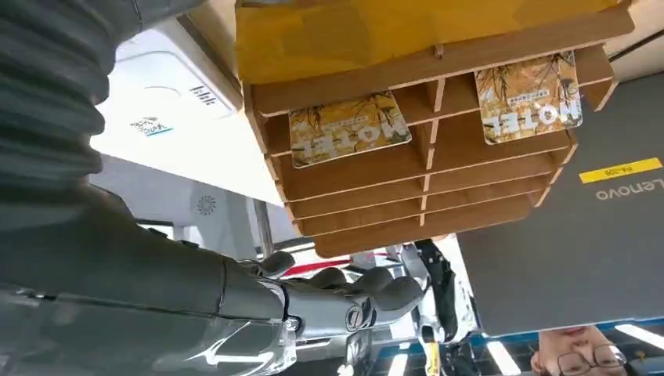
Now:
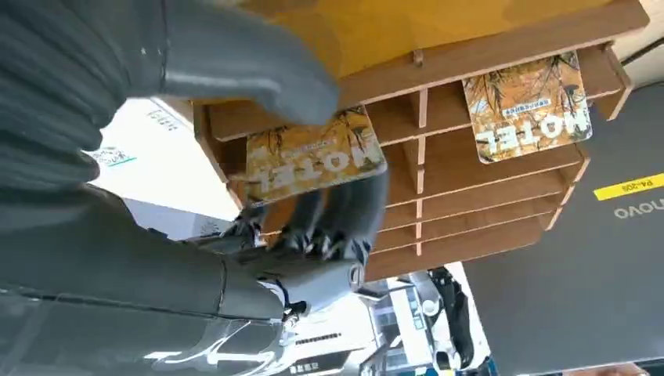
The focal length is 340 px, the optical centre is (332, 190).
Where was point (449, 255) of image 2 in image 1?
[447, 226]
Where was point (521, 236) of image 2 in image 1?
[513, 211]
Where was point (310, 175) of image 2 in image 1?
[347, 144]
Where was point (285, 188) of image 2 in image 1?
[325, 154]
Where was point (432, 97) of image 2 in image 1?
[448, 86]
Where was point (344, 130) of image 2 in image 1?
[374, 109]
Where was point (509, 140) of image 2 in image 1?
[511, 125]
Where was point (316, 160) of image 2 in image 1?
[351, 132]
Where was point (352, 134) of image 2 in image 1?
[382, 113]
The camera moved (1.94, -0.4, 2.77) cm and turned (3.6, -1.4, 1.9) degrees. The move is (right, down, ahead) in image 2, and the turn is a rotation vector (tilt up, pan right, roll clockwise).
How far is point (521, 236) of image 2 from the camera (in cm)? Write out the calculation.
In image 1: (513, 211)
Lens distortion: small
Corrected for the turn = (513, 211) rotated by (-3.6, 1.4, -1.9) degrees = (526, 227)
Shift in y = 227 - 236 = -9 px, too small to triangulate
Estimated depth ≈ 26.7 cm
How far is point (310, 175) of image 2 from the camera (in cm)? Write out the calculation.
In image 1: (347, 144)
Lens distortion: small
Corrected for the turn = (347, 144) rotated by (-3.6, 1.4, -1.9) degrees = (354, 165)
Shift in x = 354 - 310 = 44 px
Pixels from centre = 354 - 332 = 22 px
Depth = (focal length · move right - pixels from centre · move ahead) / shift = (340 · 1.94 - 22 · 2.77) / 44 = (659.6 - 60.94) / 44 = 598.66 / 44 = 13.6 cm
